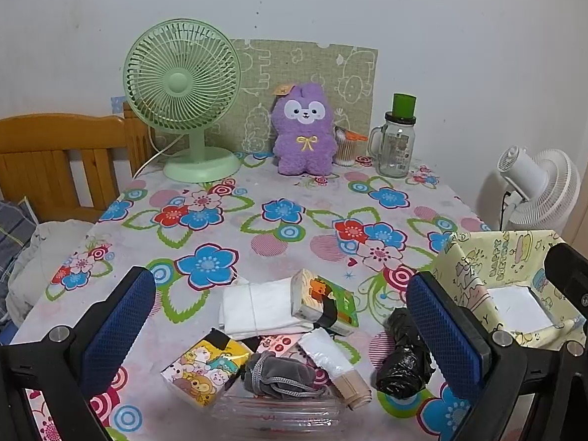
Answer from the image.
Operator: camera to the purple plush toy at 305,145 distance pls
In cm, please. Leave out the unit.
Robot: 64.1
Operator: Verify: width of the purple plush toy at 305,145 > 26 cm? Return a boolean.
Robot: false
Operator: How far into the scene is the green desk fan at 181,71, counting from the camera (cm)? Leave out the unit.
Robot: 47.5
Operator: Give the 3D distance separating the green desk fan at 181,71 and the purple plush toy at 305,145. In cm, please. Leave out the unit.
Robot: 29.7
